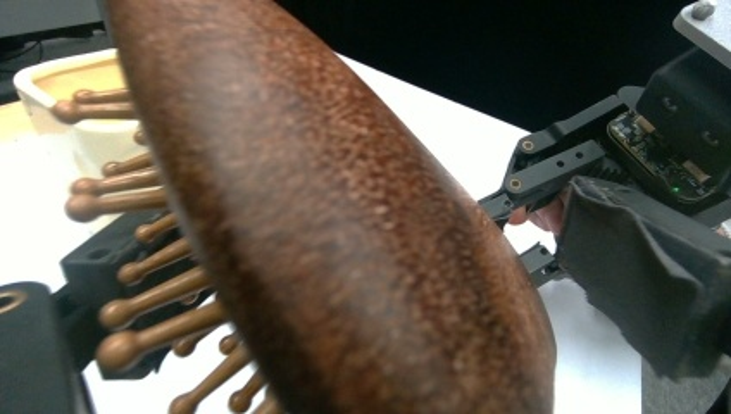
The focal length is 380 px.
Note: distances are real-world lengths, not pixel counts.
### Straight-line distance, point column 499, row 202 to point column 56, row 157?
23.7 centimeters

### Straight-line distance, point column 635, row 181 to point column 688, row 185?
1.8 centimeters

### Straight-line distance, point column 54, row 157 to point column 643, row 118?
29.9 centimeters

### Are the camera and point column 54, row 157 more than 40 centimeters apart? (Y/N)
N

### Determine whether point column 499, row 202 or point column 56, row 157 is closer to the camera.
Point column 499, row 202

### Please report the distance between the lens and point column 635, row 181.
16.5 centimeters

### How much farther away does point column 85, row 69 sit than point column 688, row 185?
6.6 centimeters

